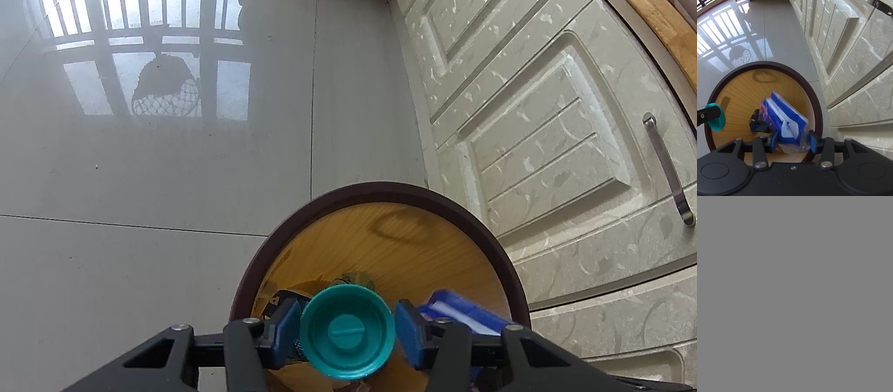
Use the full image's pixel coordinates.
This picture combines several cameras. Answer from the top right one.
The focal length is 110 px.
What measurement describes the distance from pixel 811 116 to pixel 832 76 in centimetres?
12.8

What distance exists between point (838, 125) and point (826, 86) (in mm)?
124

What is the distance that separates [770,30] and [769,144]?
67.7cm

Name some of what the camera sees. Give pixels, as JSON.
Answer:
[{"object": "lid", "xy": [716, 120]}]

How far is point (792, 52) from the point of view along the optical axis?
1.733 ft

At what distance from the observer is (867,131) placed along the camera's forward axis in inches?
5.98

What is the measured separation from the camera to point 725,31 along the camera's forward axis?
624 mm

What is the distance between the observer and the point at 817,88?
0.464 metres

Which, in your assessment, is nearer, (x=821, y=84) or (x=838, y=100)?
(x=838, y=100)

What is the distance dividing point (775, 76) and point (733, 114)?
16.4cm

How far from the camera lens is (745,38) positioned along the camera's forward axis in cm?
57.7

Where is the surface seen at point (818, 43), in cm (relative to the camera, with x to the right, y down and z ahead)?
(7.2, -17.2, 31.5)

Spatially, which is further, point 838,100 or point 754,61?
point 754,61

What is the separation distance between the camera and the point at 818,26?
0.278m

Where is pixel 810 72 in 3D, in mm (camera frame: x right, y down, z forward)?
(69, -116, 494)

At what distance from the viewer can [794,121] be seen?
0.128 meters

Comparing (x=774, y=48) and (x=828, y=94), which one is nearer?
(x=828, y=94)

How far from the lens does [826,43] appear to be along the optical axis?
253 mm
